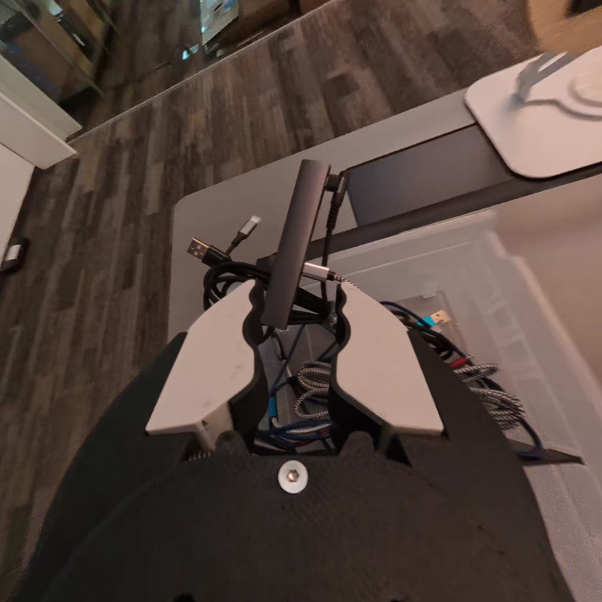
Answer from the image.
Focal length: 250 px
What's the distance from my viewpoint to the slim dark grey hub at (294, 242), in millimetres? Approximately 176 millimetres.
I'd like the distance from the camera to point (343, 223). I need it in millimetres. It's 312 millimetres away.
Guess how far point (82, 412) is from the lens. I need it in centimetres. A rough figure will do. Around 126 centimetres.
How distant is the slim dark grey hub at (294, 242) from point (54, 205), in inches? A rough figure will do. Estimated: 112 inches.
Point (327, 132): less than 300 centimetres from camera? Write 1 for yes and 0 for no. 1
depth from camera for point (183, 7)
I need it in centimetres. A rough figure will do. Approximately 262 centimetres.
